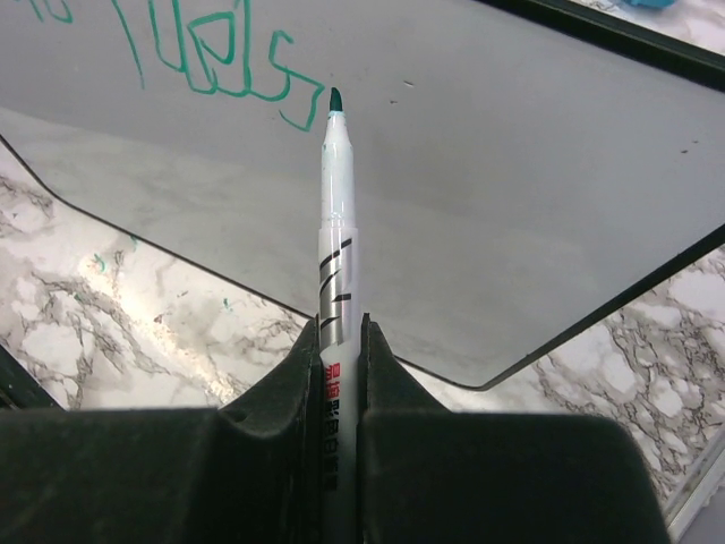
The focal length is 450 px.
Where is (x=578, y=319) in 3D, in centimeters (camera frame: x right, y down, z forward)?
(10.6, 2.2, 22.0)

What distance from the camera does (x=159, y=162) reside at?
0.265 metres

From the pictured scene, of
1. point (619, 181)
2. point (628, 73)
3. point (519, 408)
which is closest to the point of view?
point (628, 73)

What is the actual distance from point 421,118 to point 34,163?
348mm

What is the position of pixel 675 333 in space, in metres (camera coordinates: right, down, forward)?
(0.264, 0.050, 0.374)

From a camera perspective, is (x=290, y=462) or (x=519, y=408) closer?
(x=290, y=462)

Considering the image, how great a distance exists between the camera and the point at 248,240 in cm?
30.5

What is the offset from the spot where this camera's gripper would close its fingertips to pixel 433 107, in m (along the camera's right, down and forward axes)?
(0.029, -0.077, 0.002)

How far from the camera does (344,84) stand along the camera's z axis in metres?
0.159

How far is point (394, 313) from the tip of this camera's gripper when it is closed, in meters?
0.158

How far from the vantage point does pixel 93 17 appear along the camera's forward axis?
0.183 m

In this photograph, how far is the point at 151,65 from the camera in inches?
7.61

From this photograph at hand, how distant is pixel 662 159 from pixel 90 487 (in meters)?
0.156

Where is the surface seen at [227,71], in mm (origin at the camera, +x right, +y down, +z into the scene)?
(-56, -82, 178)

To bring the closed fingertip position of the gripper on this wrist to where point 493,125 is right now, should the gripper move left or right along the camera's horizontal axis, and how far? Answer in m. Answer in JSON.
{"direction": "right", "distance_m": 0.048}

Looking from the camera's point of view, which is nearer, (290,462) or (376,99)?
(290,462)

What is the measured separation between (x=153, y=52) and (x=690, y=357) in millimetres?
439

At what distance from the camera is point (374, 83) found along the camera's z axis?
0.153 m

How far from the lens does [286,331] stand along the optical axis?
38.2cm

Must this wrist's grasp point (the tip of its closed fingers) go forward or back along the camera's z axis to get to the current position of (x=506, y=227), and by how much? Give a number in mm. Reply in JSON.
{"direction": "forward", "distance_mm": 37}

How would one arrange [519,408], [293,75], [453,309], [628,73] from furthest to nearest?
1. [519,408]
2. [453,309]
3. [293,75]
4. [628,73]

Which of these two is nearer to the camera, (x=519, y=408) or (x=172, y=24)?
(x=172, y=24)

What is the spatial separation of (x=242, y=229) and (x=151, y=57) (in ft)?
0.403

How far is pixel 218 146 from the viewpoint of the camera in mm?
225

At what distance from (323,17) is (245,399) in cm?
12.0

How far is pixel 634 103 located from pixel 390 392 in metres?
0.105

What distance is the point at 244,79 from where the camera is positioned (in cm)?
17.8
